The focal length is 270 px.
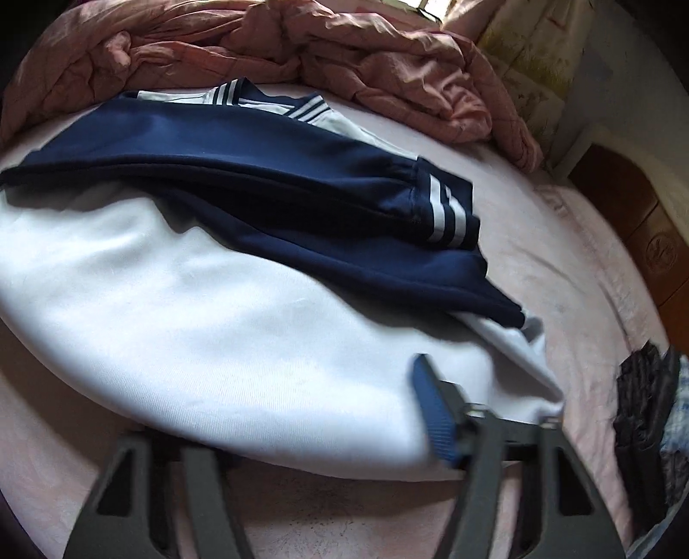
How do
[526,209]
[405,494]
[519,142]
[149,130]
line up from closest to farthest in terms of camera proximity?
[405,494] → [149,130] → [526,209] → [519,142]

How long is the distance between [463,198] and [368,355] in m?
0.256

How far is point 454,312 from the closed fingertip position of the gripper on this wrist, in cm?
6.8

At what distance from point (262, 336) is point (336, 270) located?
5.6cm

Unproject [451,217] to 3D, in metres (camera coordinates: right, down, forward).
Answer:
(0.088, -0.059, 0.199)

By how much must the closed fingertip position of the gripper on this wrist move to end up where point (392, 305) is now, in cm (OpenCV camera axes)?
(2.7, -2.7, 1.9)

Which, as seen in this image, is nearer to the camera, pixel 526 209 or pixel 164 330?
pixel 164 330

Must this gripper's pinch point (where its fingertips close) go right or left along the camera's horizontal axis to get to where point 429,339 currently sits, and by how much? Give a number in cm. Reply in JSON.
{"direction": "right", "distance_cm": 4.6}

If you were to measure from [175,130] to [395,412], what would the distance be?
11.47 inches

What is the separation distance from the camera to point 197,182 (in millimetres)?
136

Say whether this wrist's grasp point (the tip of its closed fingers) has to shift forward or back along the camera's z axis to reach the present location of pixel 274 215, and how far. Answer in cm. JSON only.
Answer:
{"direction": "forward", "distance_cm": 2.7}

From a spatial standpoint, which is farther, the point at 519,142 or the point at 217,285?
the point at 519,142

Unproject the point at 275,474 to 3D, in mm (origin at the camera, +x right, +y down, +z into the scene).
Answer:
(-30, 79, 90)

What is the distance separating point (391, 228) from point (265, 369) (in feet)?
0.442

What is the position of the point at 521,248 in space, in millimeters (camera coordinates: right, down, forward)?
(239, -55, 294)

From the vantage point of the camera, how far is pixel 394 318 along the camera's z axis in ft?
0.470

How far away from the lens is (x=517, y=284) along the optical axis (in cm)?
24.1

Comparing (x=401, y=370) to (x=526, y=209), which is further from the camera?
(x=526, y=209)

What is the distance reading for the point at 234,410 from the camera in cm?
7.8

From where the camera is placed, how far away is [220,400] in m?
0.079

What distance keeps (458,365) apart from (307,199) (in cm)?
13.3

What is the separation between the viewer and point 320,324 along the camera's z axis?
12.2 centimetres

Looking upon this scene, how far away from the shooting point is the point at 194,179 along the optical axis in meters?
0.131

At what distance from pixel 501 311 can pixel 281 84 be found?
0.539 metres

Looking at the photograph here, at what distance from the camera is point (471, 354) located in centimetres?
13.3

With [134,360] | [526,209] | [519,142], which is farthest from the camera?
[519,142]

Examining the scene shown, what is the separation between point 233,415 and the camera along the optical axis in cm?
7.7
